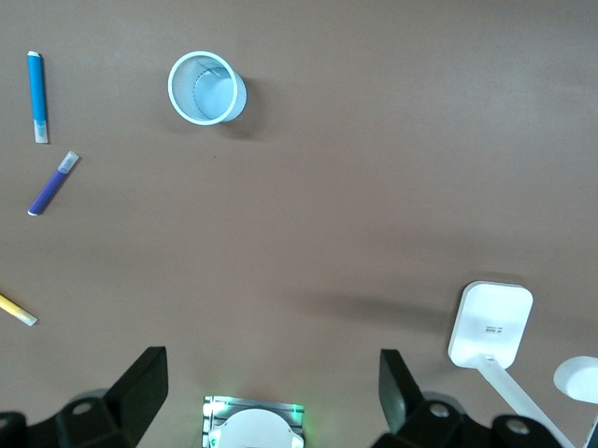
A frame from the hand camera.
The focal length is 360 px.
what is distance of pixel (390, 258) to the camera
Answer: 24.6 inches
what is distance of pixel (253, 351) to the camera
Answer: 26.6 inches
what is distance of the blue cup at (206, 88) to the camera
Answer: 21.7 inches
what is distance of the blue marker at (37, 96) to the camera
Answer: 21.7 inches
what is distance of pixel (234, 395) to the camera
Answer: 27.6 inches
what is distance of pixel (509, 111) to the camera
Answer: 22.1 inches
